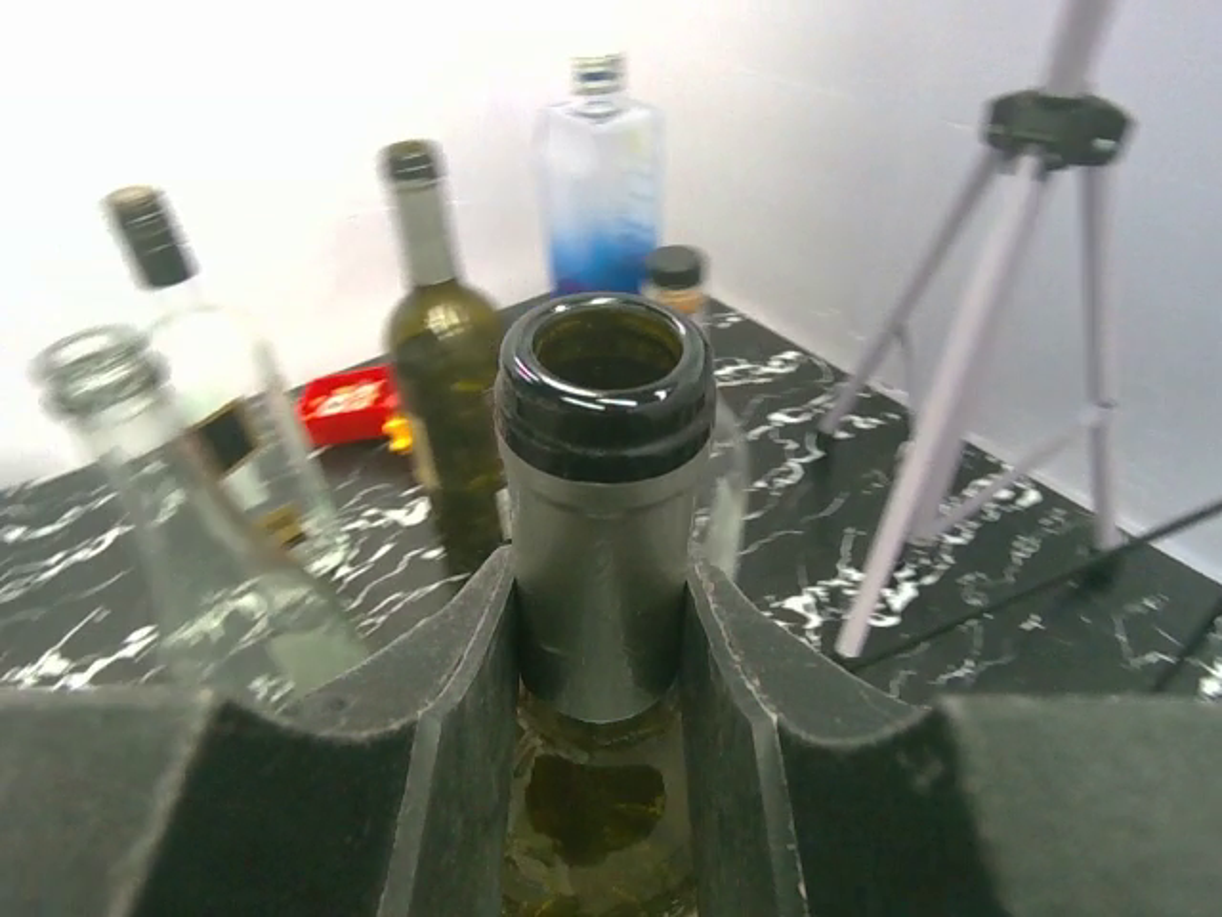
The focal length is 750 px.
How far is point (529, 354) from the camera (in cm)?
9.1
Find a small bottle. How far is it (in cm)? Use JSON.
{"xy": [600, 138], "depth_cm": 44.8}
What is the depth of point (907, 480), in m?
0.40
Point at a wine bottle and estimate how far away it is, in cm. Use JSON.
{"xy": [579, 486], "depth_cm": 9.0}
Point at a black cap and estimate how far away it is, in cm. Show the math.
Pixel: (138, 209)
Endpoints: (124, 247), (174, 224)
Size in pixels = √((174 - 124)² + (247 - 224)²) = 55 px
Physical size ≈ 2.8 cm
Depth = focal length × physical size / size in pixels = 750 × 2.8 / 55 = 38.2 cm
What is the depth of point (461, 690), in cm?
8.3
